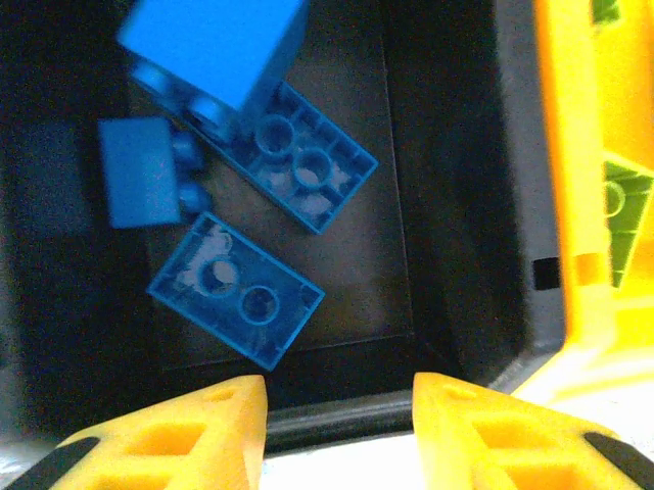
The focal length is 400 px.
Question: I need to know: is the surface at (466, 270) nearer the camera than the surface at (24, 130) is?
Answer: No

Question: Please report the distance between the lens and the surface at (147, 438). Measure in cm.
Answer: About 6.7 centimetres

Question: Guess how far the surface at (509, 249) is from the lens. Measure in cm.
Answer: About 9.0 centimetres

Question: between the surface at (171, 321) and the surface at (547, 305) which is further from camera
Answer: The surface at (171, 321)

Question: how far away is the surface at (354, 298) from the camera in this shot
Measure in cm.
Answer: About 15.9 centimetres

